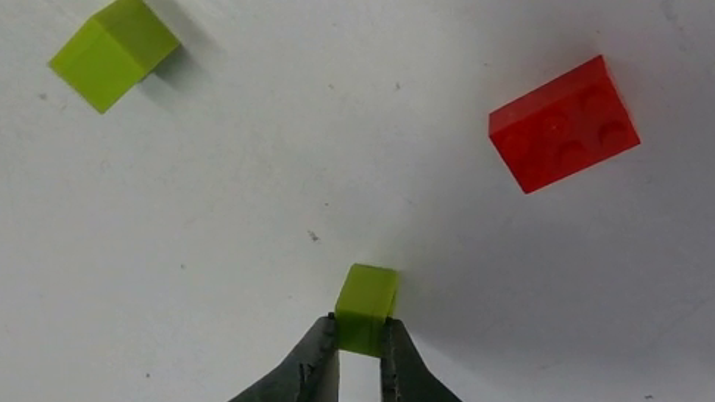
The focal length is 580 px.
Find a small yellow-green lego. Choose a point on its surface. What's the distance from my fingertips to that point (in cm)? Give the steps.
Where the fingertips would meet: at (360, 330), depth ≈ 14.9 cm
Small yellow-green lego: at (122, 41), depth ≈ 10.6 cm
Forward = object depth - fingertip depth = 10.6 - 14.9 = -4.3 cm
Right of the fingertips ≈ -4.2 cm
Down from the fingertips ≈ -5.9 cm
Total distance = √(forward² + right² + down²) = √((-4.3)² + (-4.2)² + (-5.9)²) = 8.4 cm
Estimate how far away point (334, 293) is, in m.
0.160
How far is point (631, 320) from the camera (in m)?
0.149
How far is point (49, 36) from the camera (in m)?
0.122
